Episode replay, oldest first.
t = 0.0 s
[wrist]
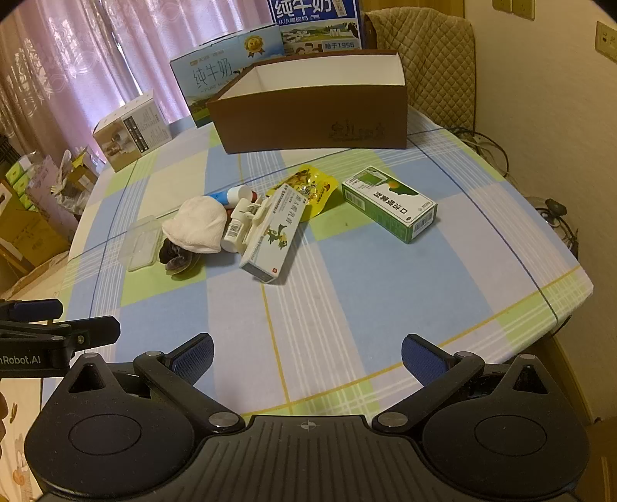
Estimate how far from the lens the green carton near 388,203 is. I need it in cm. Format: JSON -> {"result_cm": 32.6}
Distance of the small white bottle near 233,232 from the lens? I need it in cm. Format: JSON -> {"result_cm": 35.5}
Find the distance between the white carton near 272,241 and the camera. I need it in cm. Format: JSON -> {"result_cm": 32.1}
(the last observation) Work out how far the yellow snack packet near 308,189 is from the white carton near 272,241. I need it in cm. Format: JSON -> {"result_cm": 11.4}
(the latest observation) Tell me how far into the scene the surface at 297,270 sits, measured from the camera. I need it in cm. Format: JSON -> {"result_cm": 33.3}
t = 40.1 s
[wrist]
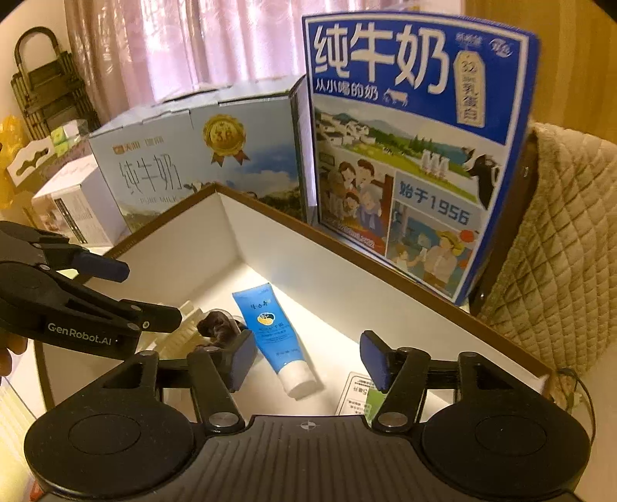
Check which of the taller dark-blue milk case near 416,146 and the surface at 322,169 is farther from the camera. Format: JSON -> {"result": "surface at 322,169"}
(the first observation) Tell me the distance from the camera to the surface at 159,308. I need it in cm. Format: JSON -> {"result_cm": 33.7}
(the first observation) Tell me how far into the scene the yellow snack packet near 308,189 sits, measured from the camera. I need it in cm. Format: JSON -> {"result_cm": 39.3}
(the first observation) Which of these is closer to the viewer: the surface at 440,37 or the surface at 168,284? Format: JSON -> {"result": "surface at 168,284"}
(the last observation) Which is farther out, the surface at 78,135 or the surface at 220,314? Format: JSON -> {"result": "surface at 78,135"}
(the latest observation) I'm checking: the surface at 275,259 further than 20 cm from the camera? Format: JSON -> {"result": true}
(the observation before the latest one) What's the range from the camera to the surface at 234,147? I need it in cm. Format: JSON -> {"result_cm": 50.7}
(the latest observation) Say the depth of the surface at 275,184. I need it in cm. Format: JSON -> {"result_cm": 30.1}
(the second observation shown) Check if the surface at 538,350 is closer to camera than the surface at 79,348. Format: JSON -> {"result": false}
